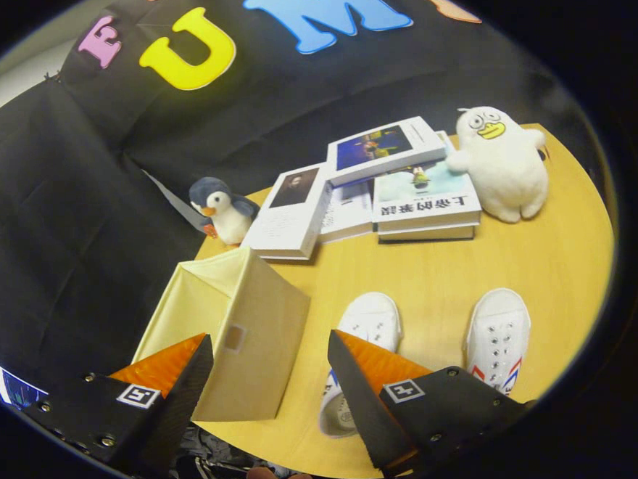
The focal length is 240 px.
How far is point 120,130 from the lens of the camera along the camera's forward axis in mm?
685

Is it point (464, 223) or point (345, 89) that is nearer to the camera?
point (464, 223)

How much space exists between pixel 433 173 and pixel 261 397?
475mm

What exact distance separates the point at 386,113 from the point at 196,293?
26.79 inches

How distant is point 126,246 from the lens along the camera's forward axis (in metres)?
0.805

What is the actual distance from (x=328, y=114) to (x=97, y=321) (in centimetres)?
124.9

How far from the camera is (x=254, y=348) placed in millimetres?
257

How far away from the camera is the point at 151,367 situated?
0.250 ft

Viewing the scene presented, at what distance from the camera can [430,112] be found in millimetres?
505

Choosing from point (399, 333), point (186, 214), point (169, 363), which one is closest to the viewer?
point (169, 363)

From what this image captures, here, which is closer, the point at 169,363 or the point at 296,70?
the point at 169,363

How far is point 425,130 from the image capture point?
1.321 feet

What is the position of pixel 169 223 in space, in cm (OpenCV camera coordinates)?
(-73.4, -9.3, 101.1)

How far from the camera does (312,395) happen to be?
0.277 meters

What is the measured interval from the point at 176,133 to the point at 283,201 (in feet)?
1.944

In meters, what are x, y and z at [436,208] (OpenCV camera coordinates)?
(0.176, -0.051, 0.321)

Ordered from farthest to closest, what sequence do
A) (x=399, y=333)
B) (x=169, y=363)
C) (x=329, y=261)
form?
(x=329, y=261) > (x=399, y=333) > (x=169, y=363)

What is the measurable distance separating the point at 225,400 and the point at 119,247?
98.0 centimetres

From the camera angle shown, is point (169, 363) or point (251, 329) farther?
point (251, 329)

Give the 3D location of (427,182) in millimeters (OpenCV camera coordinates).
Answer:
(187, -107, 363)

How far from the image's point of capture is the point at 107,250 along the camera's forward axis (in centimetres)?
72.5

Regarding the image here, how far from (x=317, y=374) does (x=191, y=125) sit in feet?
2.965

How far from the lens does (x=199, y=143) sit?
0.739 meters
